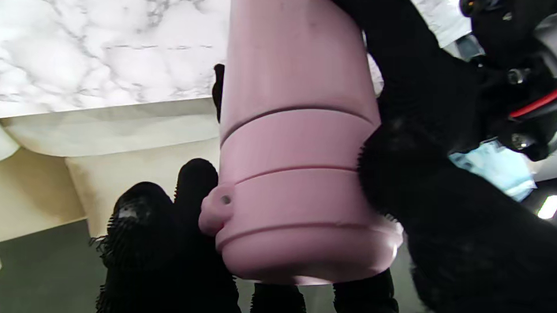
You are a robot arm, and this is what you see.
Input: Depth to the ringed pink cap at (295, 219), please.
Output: 8.1 cm
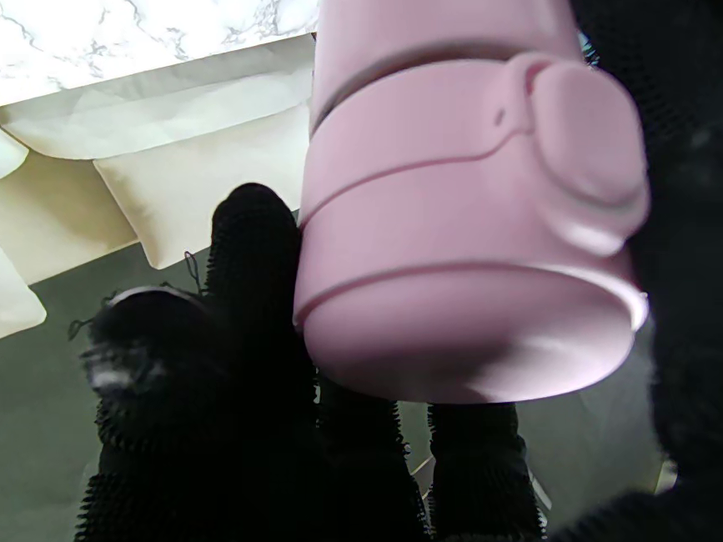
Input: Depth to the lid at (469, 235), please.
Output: 6.9 cm
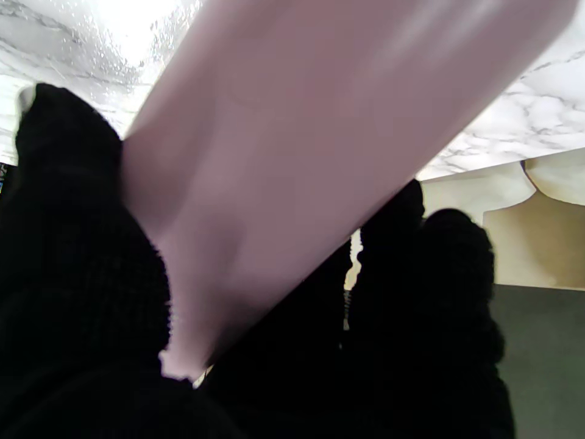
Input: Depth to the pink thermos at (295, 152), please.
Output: 8.8 cm
